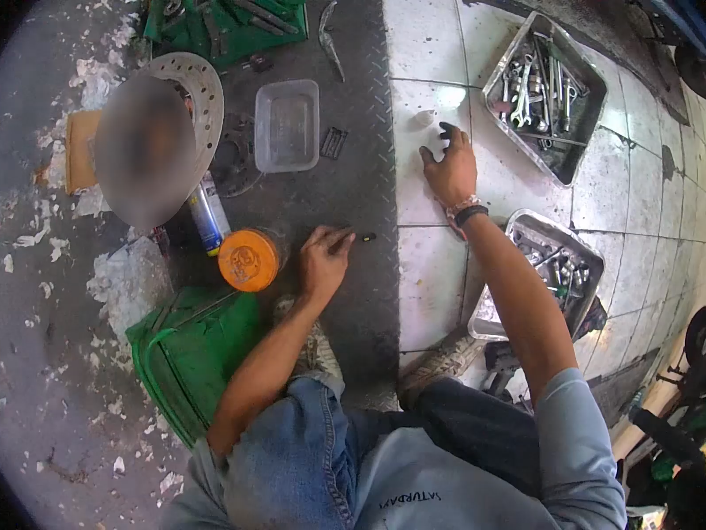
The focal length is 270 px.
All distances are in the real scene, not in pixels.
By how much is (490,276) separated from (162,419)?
72.6 cm

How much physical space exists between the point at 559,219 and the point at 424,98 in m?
0.422

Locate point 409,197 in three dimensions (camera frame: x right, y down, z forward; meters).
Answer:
(0.109, -0.131, 0.511)

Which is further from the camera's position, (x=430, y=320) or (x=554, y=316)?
(x=430, y=320)

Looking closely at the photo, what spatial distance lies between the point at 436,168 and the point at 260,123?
34.6 centimetres

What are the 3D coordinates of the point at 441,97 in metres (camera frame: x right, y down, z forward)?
(0.172, -0.331, 0.441)

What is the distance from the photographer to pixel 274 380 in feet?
1.226

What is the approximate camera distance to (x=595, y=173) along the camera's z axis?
46.7 centimetres

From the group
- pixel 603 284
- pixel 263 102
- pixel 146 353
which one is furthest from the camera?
pixel 603 284

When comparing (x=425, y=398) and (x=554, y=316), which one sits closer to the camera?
(x=554, y=316)

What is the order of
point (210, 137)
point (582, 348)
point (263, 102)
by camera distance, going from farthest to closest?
1. point (582, 348)
2. point (263, 102)
3. point (210, 137)

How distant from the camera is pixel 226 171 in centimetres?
49.5

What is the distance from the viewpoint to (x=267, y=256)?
14.94 inches

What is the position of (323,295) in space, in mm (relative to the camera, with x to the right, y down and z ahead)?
(-53, 54, 479)

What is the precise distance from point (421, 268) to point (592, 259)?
1.527ft

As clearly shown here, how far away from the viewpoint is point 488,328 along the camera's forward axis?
532mm

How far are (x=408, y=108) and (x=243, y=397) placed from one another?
567mm

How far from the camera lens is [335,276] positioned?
483 mm

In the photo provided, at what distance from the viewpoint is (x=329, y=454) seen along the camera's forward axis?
0.720 ft

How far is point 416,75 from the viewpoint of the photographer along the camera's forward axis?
43.1 centimetres

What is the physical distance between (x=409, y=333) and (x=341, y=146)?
16.72 inches

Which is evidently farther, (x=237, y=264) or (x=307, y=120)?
(x=307, y=120)

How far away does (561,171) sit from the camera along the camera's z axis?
0.460 meters
